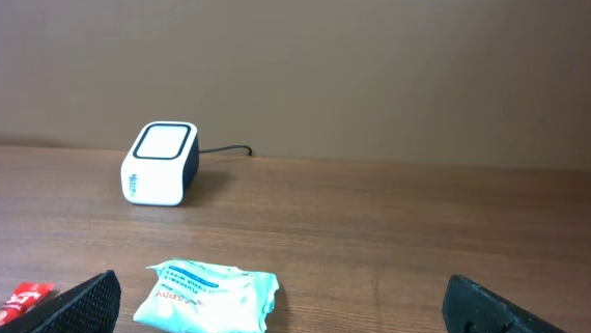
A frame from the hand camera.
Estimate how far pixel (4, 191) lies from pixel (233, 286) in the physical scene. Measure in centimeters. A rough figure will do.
45
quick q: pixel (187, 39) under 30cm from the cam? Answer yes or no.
No.
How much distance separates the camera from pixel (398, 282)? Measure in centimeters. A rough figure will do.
35
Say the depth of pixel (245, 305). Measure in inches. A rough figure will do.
11
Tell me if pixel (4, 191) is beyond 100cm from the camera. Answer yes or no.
No.
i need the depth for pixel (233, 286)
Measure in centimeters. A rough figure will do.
30
